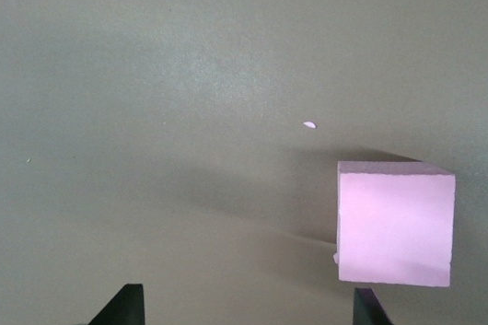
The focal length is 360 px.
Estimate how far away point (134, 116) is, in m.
0.273
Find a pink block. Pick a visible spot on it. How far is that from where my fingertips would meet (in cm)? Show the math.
Where the fingertips would meet: at (249, 305), depth ~ 16.4 cm
Pink block: at (396, 205), depth ~ 19.0 cm
Ahead = object depth - fingertip depth = 19.0 - 16.4 = 2.6 cm
Right of the fingertips ~ 7.7 cm
Down from the fingertips ~ -4.4 cm
Straight-line distance = sqrt(ahead**2 + right**2 + down**2) = sqrt(2.6**2 + 7.7**2 + (-4.4)**2) = 9.2 cm
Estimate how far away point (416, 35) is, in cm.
23.0
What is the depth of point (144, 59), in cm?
26.5
